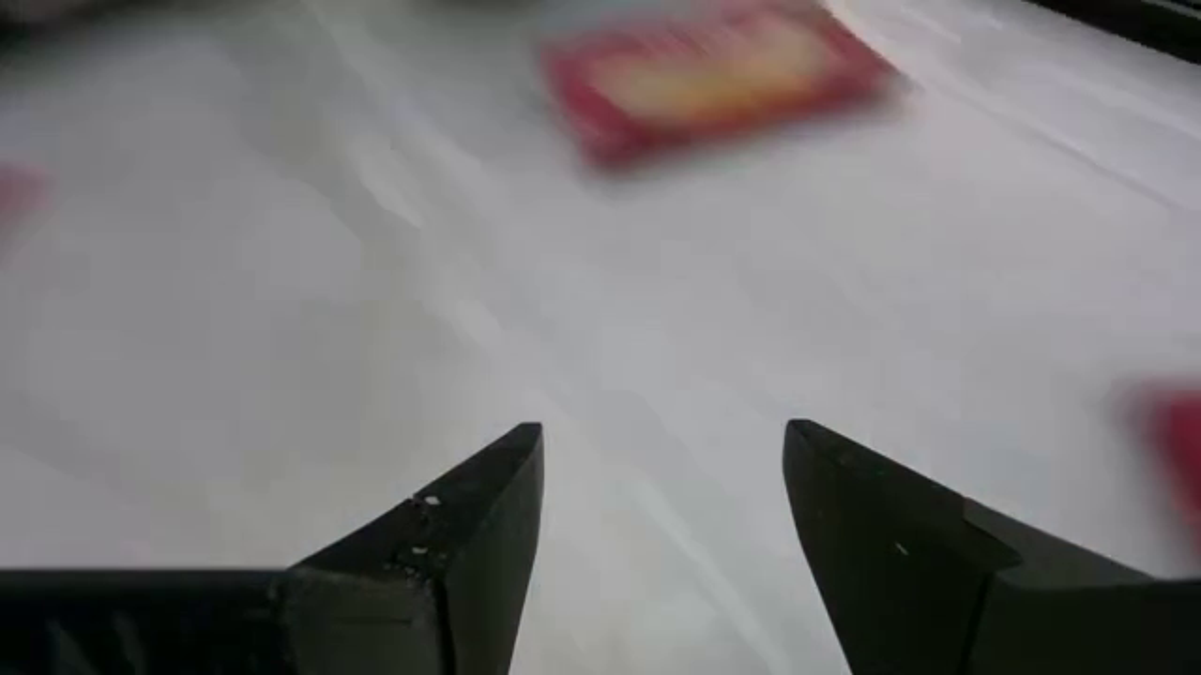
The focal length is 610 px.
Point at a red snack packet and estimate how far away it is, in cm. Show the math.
Position in the image: (668, 83)
Edge pixels: (564, 108), (851, 35)
Apparent size = √((851 - 564)² + (108 - 35)²) = 296 px
Physical size ≈ 15.2 cm
Depth = focal length · physical size / apparent size = 610 · 15.2 / 296 = 31.3 cm
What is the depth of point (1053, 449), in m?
0.185
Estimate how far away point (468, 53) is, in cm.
37.1
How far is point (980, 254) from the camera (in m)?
0.233
